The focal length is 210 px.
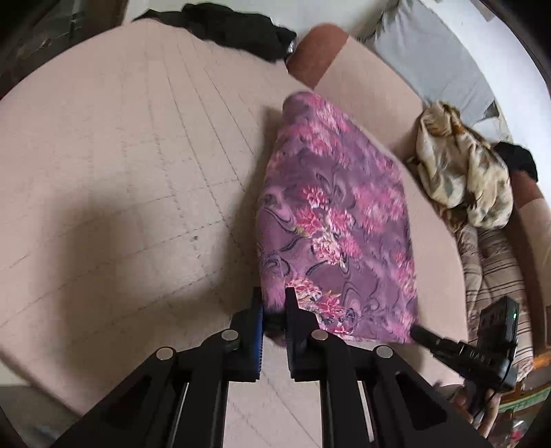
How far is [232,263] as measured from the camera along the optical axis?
0.168 m

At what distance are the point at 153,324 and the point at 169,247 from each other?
2.37 inches

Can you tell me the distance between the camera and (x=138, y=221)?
14.4cm

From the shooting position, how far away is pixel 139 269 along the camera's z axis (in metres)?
0.132

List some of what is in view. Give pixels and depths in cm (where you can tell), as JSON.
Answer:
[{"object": "pale pink quilted bed", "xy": [120, 138], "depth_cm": 16.0}, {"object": "black garment", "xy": [237, 28]}, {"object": "brown bolster", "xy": [316, 51]}, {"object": "crumpled beige patterned cloth", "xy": [461, 179]}]

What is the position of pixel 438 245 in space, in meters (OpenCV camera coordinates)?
(0.446, 0.024, 0.431)

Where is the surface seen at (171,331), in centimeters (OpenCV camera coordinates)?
(-7.0, 6.6, 12.6)

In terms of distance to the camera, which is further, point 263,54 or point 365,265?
point 263,54

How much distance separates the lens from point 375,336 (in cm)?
16.2

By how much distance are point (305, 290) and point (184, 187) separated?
134 mm

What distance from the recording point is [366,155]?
0.268 m

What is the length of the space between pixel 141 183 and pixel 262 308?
14.8 cm

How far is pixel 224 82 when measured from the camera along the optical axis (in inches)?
10.89

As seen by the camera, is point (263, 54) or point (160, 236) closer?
point (160, 236)

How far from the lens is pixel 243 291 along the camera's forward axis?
16.3cm

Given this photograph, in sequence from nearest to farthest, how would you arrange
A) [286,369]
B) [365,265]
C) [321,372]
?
[321,372], [286,369], [365,265]

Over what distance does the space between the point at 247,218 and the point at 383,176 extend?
0.736 feet

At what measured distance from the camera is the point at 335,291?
157 millimetres
